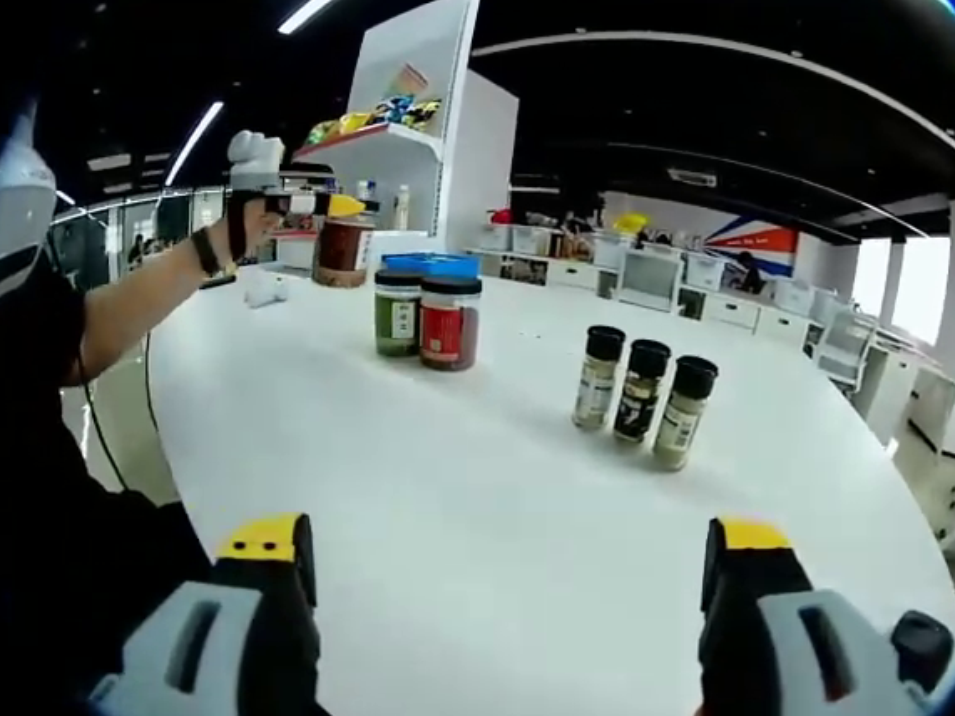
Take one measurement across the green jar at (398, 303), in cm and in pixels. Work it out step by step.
Real span ≈ 12.3 cm
Opposite edges: (398, 271), (398, 355)
Apparent span = 355 − 271 = 84 px
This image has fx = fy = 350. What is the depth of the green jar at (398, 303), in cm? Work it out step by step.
Distance = focal length × real span ÷ apparent span = 350 × 12.3 ÷ 84 = 51.2 cm
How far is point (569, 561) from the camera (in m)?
0.207
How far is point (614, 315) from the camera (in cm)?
93.9
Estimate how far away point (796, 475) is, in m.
0.286
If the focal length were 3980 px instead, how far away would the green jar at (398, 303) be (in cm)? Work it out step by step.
Distance = focal length × real span ÷ apparent span = 3980 × 12.3 ÷ 84 = 582.8 cm
